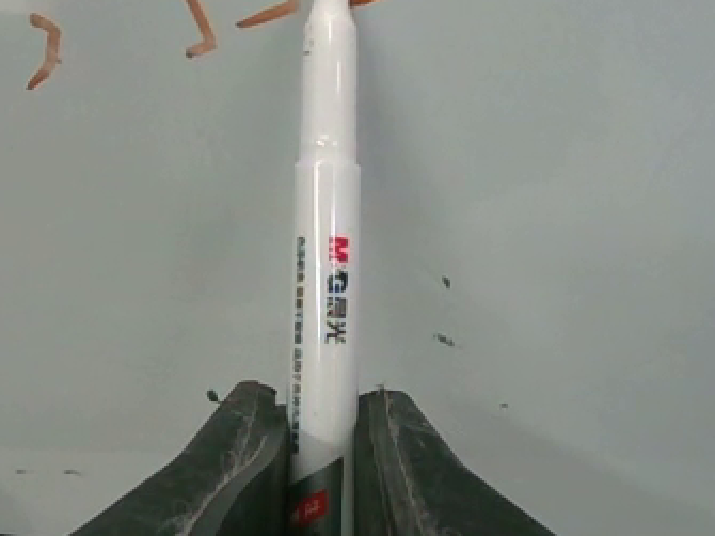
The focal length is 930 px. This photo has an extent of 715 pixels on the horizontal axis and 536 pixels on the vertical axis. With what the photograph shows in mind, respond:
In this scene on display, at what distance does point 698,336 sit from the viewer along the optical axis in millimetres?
176

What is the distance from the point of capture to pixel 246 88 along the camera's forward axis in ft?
0.53

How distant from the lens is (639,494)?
200mm

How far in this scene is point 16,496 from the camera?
0.23 m

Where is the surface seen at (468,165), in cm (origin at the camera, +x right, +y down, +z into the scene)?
(1.9, -1.8, 16.2)

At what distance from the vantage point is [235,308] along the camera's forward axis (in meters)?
0.19

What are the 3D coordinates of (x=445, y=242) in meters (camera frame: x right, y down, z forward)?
(0.016, -0.005, 0.172)

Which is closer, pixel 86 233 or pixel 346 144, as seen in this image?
pixel 346 144

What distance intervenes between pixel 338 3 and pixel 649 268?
7.4 centimetres

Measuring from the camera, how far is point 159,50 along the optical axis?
15.8 cm

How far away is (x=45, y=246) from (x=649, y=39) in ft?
0.39

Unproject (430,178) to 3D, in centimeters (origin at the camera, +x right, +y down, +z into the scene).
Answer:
(1.3, -1.6, 16.5)

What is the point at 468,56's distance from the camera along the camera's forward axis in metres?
0.15

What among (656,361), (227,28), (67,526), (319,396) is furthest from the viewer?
(67,526)

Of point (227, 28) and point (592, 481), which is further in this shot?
point (592, 481)

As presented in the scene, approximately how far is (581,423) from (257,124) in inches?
3.56

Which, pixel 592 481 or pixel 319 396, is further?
pixel 592 481

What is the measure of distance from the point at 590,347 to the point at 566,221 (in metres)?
0.03

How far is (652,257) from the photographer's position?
0.550 feet

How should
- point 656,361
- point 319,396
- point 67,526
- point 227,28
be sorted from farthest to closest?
point 67,526, point 656,361, point 227,28, point 319,396

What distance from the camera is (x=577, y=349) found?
0.18 meters
